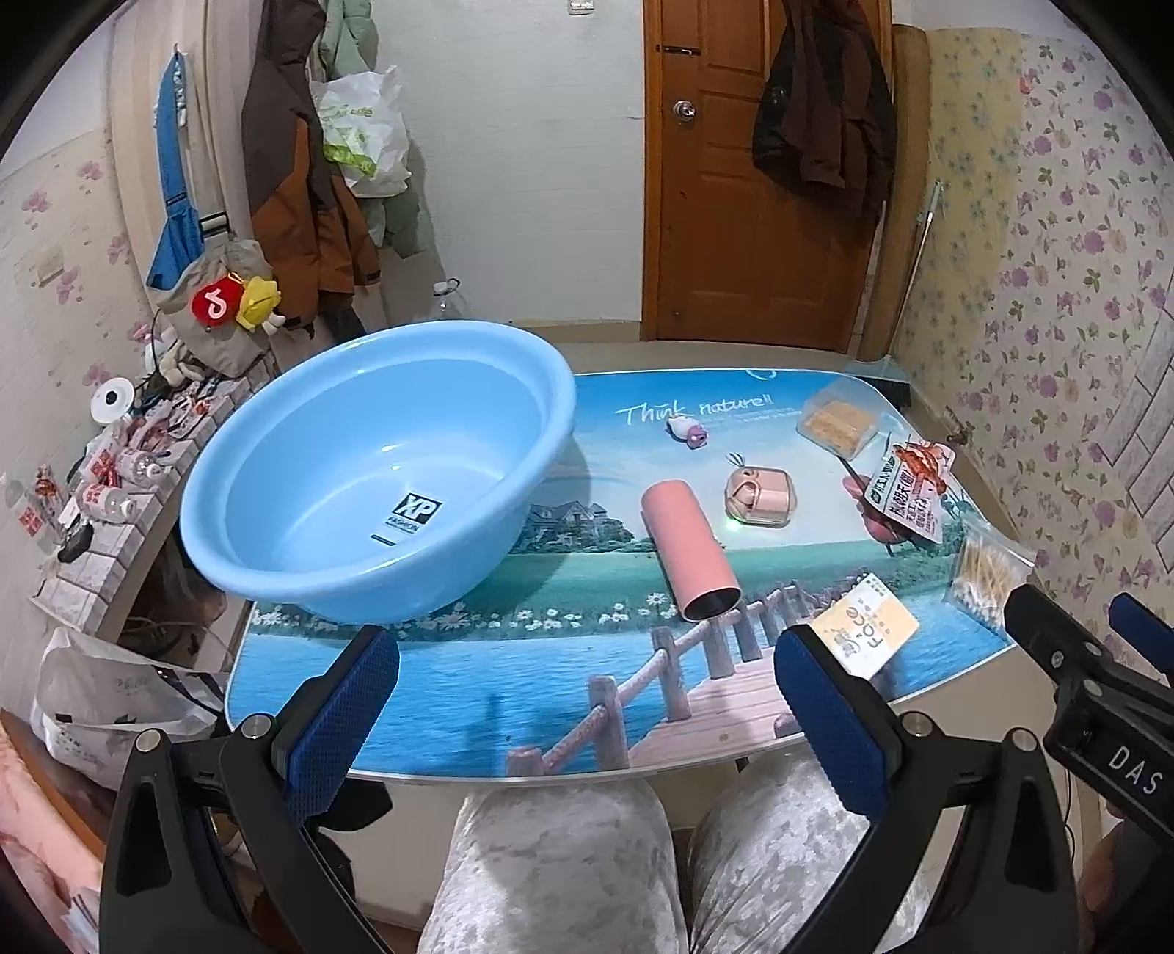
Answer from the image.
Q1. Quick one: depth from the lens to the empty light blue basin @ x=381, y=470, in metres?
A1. Around 0.348 m.

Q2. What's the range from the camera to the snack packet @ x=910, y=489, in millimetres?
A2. Around 311 mm.

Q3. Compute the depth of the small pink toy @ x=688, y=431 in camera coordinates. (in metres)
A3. Around 0.356 m.

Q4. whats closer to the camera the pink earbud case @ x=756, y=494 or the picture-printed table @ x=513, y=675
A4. The picture-printed table.

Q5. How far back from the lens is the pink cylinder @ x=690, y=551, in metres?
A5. Around 0.248 m.

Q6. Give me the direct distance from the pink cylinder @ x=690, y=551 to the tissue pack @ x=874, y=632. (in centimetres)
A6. Around 12.0 cm.

